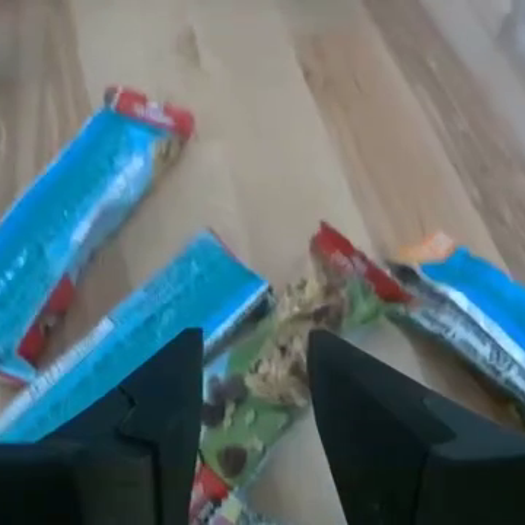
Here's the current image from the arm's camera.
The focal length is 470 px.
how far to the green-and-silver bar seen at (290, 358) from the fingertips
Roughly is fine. 30 millimetres
